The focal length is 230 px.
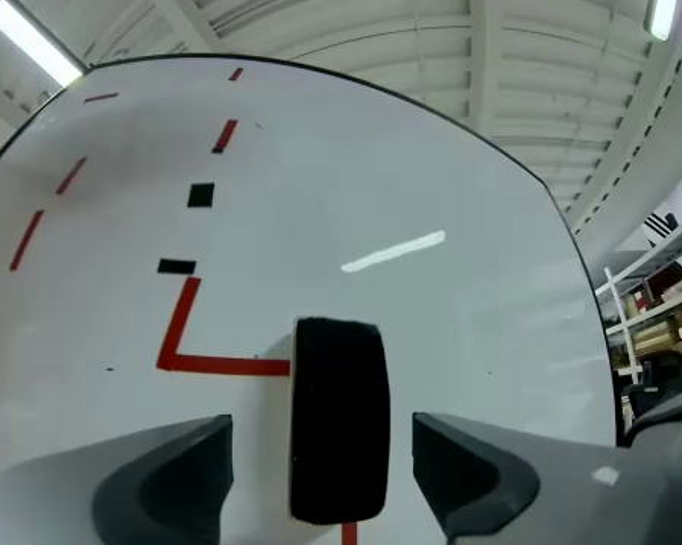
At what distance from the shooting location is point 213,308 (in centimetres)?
13.5

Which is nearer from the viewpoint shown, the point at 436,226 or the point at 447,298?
the point at 447,298

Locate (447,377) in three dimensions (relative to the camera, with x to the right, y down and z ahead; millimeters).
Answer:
(89, 84, 168)

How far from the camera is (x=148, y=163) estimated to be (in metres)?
0.171

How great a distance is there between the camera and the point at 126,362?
100mm

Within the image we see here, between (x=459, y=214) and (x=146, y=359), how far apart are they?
34.5 cm

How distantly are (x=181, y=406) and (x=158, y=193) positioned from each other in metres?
0.169

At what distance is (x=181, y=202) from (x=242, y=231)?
0.199 feet

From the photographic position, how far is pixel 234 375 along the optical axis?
121mm

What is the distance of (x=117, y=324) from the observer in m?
0.108

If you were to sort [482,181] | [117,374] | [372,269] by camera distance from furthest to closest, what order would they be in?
[482,181], [372,269], [117,374]

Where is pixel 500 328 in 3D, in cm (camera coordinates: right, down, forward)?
(17.2, 5.5, 21.6)

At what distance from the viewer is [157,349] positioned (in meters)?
0.111

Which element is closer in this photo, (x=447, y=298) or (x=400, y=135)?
(x=447, y=298)

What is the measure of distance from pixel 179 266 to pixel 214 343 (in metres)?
0.062

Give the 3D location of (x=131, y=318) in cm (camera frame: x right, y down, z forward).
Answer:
(-13.5, 2.5, 11.3)

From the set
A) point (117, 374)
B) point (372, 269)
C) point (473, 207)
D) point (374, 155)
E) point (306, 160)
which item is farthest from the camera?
point (473, 207)

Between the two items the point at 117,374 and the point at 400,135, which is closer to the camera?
the point at 117,374

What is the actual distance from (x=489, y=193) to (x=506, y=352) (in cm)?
27.2

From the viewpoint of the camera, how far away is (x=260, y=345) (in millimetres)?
135

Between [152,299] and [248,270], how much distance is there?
0.226 ft

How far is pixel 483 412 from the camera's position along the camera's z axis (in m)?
0.164

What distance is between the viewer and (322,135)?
0.262m
